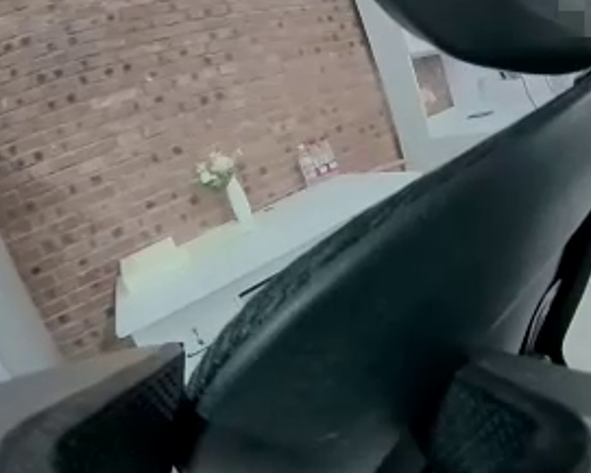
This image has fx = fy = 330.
[request] The spot at (251, 70) — depth? Tell me briefly.
[reply] Close to 1.53 m.
[request] Find the depth of the spot at (81, 273). Tell me briefly.
[reply] Roughly 1.28 m from the viewpoint.
[request] closer to camera: the spot at (439, 86) or the spot at (73, 11)? Answer in a sentence.
[reply] That would be the spot at (73, 11).
[request] Can you tell how far the spot at (371, 51) is from the camera? Answer in a sentence.
[reply] Its depth is about 1.89 m.
